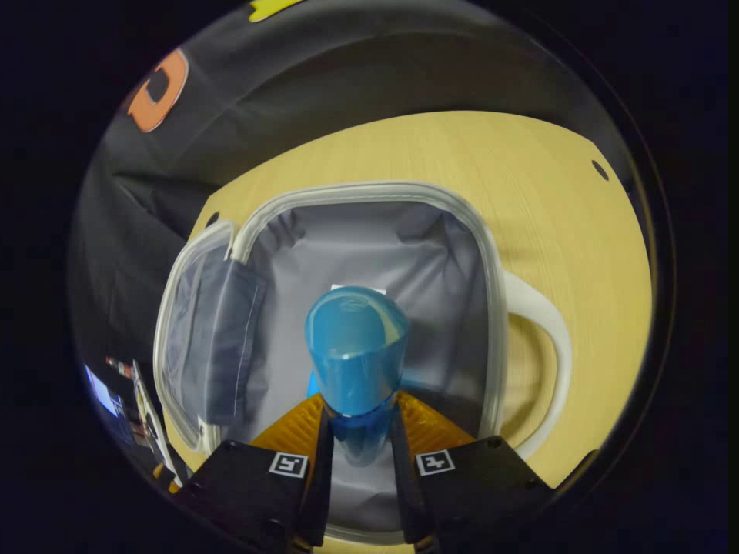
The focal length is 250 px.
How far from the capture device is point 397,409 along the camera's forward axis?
110mm

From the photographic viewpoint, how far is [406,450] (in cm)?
7.3

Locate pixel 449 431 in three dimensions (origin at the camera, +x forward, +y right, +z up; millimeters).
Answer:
(84, 35, -72)

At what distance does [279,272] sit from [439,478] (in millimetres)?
274

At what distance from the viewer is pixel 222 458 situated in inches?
2.05

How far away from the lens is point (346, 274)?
253 millimetres

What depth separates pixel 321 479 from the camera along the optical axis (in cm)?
5.5

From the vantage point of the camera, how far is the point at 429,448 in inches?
2.81

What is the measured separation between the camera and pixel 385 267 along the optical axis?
240 millimetres

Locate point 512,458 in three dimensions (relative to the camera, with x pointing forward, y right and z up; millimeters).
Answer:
(51, 49, -65)

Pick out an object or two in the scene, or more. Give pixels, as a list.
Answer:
- blue skin care bottle (356, 350)
- suitcase handle (564, 354)

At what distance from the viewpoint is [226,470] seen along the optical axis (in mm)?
46
